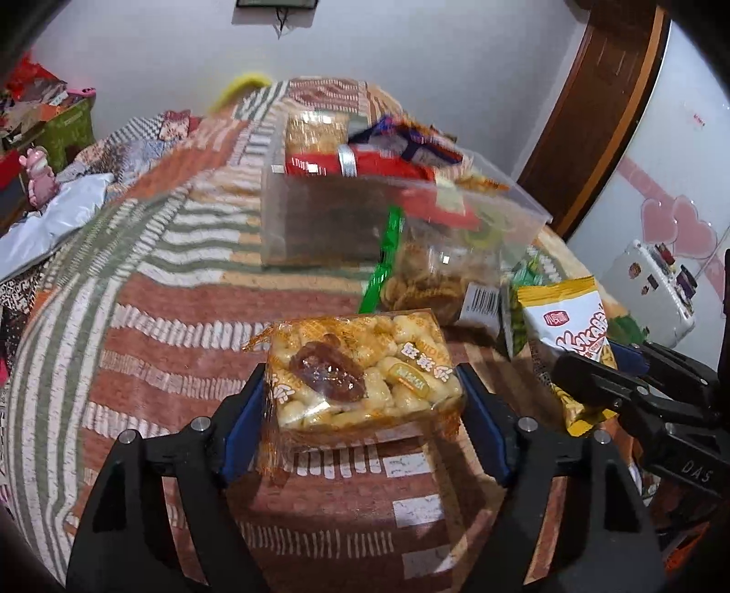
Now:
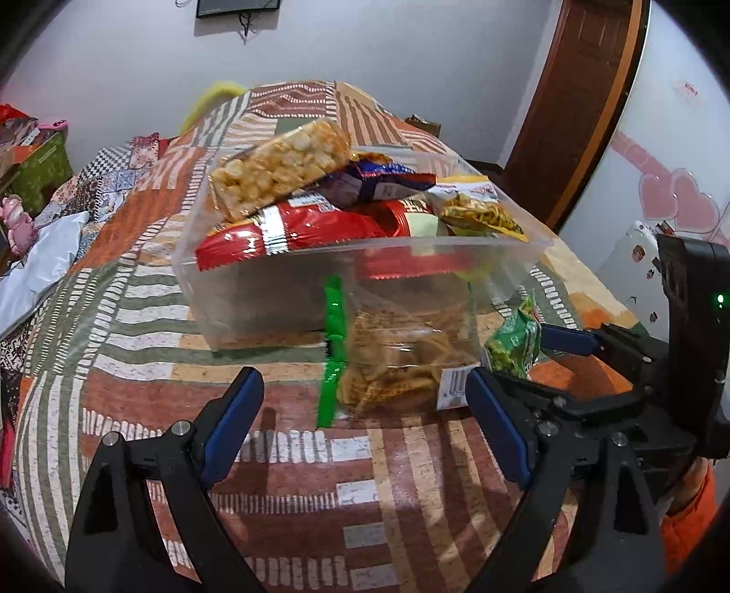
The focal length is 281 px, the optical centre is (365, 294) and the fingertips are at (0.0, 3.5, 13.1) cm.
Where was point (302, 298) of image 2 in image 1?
[350, 228]
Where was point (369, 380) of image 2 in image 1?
[410, 283]
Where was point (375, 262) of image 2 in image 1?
[416, 203]
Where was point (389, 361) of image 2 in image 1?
[429, 270]
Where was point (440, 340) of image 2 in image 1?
[466, 262]
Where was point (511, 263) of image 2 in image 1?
[514, 240]
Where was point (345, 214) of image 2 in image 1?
[397, 162]
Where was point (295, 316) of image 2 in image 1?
[342, 241]
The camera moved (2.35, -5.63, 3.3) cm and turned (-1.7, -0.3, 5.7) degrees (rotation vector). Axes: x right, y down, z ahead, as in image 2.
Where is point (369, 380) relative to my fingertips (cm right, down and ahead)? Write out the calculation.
Match in image 1: (410, 283)
Lens distortion: small
Corrected for the turn = (410, 283) rotated by (1.7, 0.3, -5.7) degrees = (410, 270)
Shift in y = 270 − 380 = -110 px
Pixels from centre = 270 − 294 = -24 px
Depth = (focal length × move down − pixels from centre × move ahead) ÷ shift = (281 × (-5.63) − (-24) × 3.3) ÷ (-110) = (-1582.03 − (-79.2)) ÷ (-110) = -1502.83 ÷ (-110) = 13.7 cm
Right of the camera = (x − centre x) × depth ÷ focal length = (369 − 365) × 13.7 ÷ 281 = 0.2 cm
Down from the camera = (y − centre y) × depth ÷ focal length = (380 − 294) × 13.7 ÷ 281 = 4.2 cm
From the fingertips = (right, down, depth) − fingertips = (0.2, 4.2, 13.7) − (0.0, 3.5, 13.1) = (0.2, 0.7, 0.6) cm
Would the fingertips close on that exact spot? yes
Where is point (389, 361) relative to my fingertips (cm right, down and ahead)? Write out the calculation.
Match in image 1: (429, 270)
Lens distortion: small
Corrected for the turn = (429, 270) rotated by (1.7, 0.3, -5.7) degrees = (428, 255)
Shift in y = 255 − 361 = -106 px
Pixels from centre = 255 − 294 = -39 px
Depth = (focal length × move down − pixels from centre × move ahead) ÷ shift = (281 × (-5.63) − (-39) × 3.3) ÷ (-106) = (-1582.03 − (-128.7)) ÷ (-106) = -1453.33 ÷ (-106) = 13.7 cm
Right of the camera = (x − centre x) × depth ÷ focal length = (389 − 365) × 13.7 ÷ 281 = 1.2 cm
Down from the camera = (y − centre y) × depth ÷ focal length = (361 − 294) × 13.7 ÷ 281 = 3.3 cm
From the fingertips = (right, down, depth) − fingertips = (1.2, 3.3, 13.7) − (0.0, 3.5, 13.1) = (1.2, -0.2, 0.6) cm
Would the fingertips close on that exact spot? maybe
